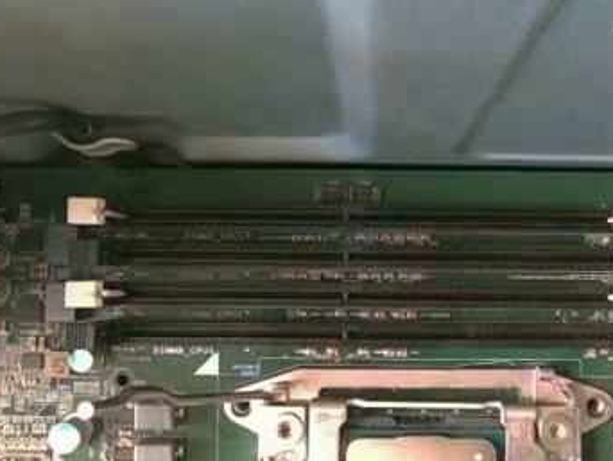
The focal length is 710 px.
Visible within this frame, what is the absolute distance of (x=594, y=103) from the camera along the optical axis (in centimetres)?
12.6

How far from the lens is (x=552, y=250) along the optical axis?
182 mm

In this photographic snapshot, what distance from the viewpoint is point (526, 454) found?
173mm

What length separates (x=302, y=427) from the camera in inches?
7.09

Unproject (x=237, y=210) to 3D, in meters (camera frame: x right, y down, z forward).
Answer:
(-0.018, -0.005, 0.191)

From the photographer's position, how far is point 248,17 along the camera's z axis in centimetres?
10.2

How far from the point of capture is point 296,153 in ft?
0.618

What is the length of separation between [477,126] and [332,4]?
6.3 cm

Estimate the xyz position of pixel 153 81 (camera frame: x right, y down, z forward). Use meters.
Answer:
(-0.028, -0.028, 0.137)

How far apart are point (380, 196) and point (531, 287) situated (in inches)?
1.83

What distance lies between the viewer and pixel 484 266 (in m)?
0.183

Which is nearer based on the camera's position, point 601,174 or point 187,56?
point 187,56

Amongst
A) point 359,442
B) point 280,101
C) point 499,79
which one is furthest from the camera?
point 359,442

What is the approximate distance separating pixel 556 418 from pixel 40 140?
0.145 m

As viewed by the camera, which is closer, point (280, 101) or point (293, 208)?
point (280, 101)

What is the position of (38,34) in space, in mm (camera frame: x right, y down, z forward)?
(-41, -30, 113)

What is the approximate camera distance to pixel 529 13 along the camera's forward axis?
8.5 centimetres

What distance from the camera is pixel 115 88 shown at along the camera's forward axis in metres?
0.143

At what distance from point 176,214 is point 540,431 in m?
0.110

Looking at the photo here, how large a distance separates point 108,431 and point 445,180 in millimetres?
111

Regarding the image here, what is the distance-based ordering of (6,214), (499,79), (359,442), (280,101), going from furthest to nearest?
1. (6,214)
2. (359,442)
3. (280,101)
4. (499,79)

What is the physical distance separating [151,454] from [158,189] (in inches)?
2.72

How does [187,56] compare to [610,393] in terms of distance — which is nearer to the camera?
[187,56]
